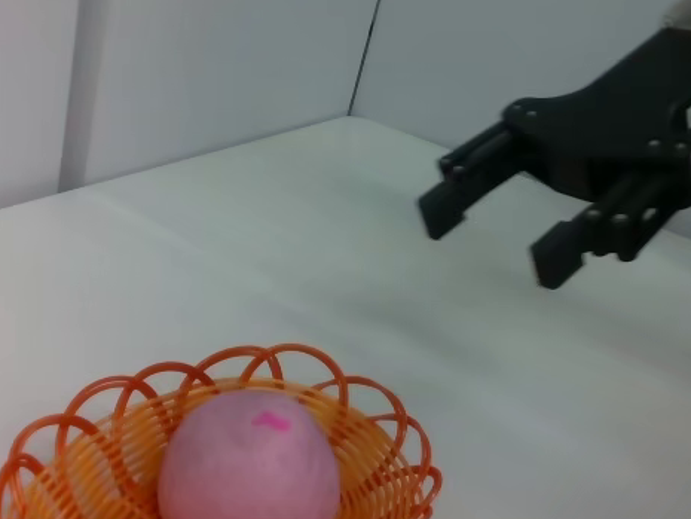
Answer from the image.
Along the viewing direction, how far away is point 167,313?
(1) 79cm
(2) 48cm
(2)
Along the viewing direction, how far away is point 12,466?
(1) 265cm
(2) 126cm
(3) 60cm
(4) 28cm
(4)
Along the viewing direction, how far away is point 483,235?
(1) 136cm
(2) 70cm
(2)
